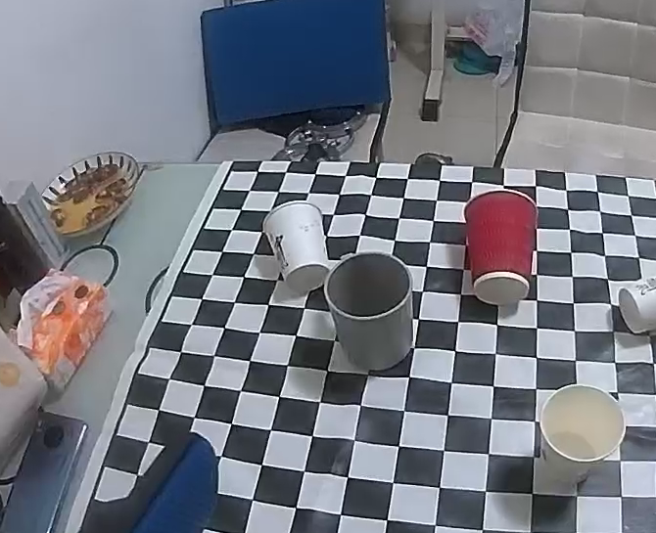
Quick check: how far is pixel <63, 125> from pixel <617, 20> (cm)?
Answer: 116.7
pixel <617, 20> further from lens than pixel <583, 504>
Answer: yes
Is it pixel <409, 148> or pixel <307, 448> that's closer to the camera?
Answer: pixel <307, 448>
i need the depth for pixel <344, 430>
Use cm.
Answer: 59.7
How long would a straight line from pixel <583, 504> to pixel <344, 430> be (cm)?
Answer: 24.7
I'm wondering how far pixel <307, 448> is from pixel <414, 199>. Use cm.
Answer: 36.9
